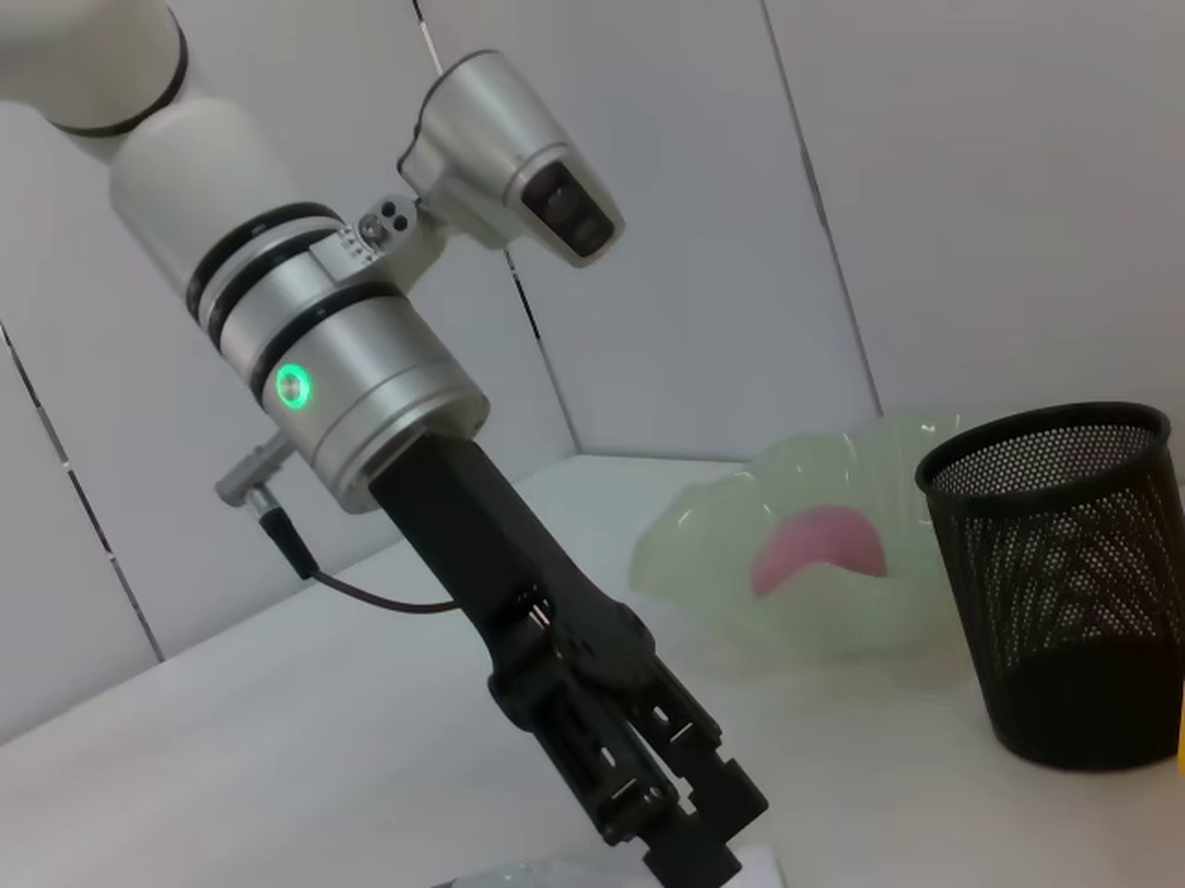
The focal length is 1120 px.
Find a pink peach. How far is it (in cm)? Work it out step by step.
Location: (824, 548)
Edges: (758, 556), (878, 536)
Apparent size = √((878 - 758)² + (556 - 536)²) = 122 px
Actual size ≈ 6.0 cm
Distance from the camera = focal length × actual size / apparent size = 1120 × 6.0 / 122 = 55.1 cm
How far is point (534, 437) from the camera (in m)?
1.05
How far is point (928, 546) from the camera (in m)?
0.59
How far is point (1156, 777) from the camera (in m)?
0.38
